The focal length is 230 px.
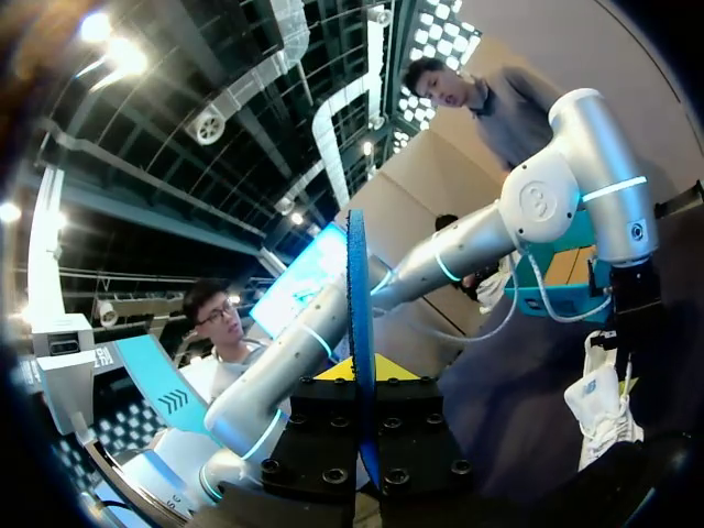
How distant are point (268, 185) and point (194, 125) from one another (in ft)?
11.606

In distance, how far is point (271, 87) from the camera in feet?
12.253

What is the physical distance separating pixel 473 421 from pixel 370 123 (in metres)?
7.958

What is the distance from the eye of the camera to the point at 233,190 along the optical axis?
18.021 ft

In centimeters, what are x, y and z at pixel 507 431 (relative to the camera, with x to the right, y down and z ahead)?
(34.2, 39.4, 38.4)

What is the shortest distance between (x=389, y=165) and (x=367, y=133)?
590.0 centimetres

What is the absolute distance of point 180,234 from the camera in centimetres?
430.8

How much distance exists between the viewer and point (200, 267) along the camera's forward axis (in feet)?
19.162

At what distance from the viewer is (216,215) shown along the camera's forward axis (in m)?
5.617

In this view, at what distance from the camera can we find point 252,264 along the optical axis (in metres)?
7.406

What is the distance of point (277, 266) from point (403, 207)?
6.531m

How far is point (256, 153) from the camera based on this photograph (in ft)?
17.069

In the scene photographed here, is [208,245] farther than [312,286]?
Yes

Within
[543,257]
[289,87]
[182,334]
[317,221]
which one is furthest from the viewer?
[317,221]

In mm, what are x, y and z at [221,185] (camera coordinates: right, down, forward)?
(-3938, -2298, 5059)

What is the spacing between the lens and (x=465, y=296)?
2023mm

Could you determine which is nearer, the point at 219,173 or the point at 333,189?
the point at 219,173

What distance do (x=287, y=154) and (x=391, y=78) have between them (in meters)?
3.901

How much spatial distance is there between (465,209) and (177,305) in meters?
7.737

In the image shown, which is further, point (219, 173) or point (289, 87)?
point (219, 173)

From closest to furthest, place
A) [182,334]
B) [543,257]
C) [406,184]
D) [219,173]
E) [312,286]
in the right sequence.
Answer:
[543,257], [312,286], [406,184], [219,173], [182,334]

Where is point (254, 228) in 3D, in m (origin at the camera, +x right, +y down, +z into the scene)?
(-3.831, -1.432, 7.129)

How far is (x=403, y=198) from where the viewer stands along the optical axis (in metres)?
2.049
